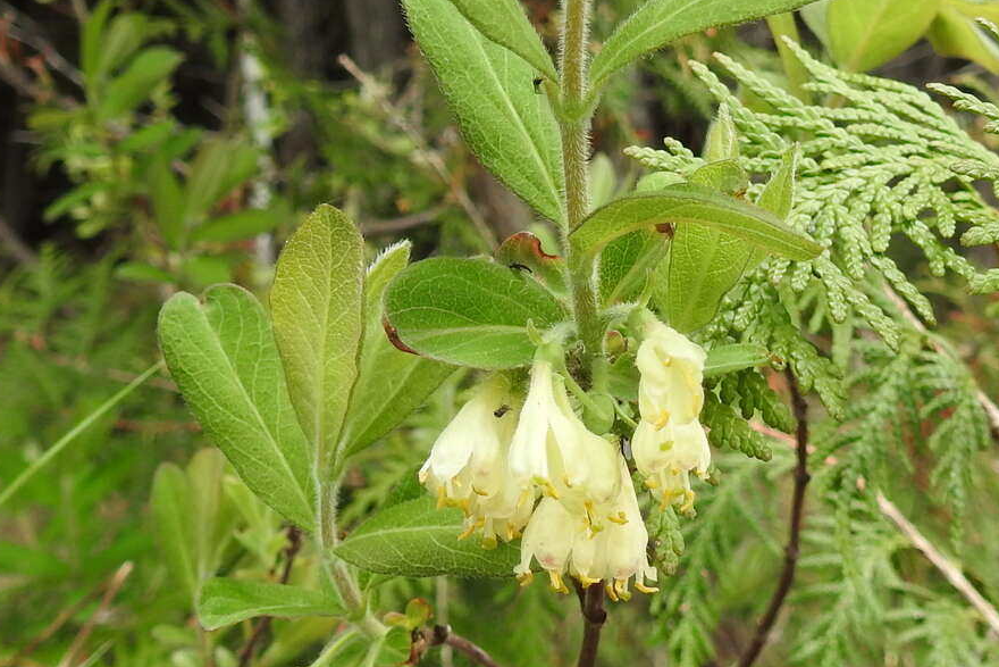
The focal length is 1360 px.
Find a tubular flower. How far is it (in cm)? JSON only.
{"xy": [671, 416], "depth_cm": 11.3}
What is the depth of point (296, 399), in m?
0.135
